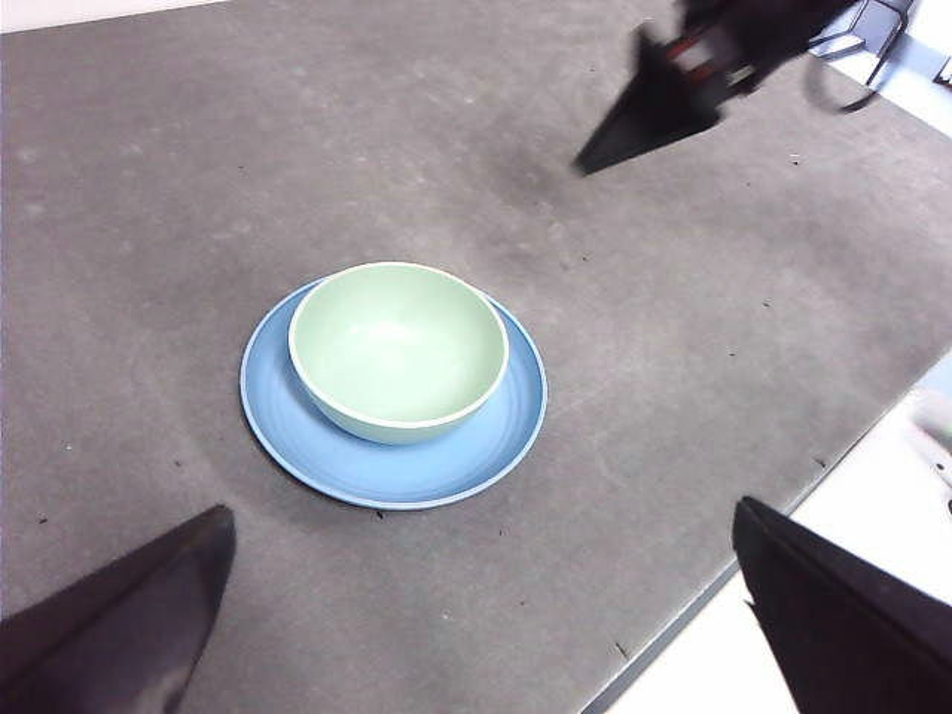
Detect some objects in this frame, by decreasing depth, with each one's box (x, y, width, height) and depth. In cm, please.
1. light green bowl: [289, 262, 220, 183]; 47.9 cm
2. blue plate: [241, 281, 306, 229]; 43.7 cm

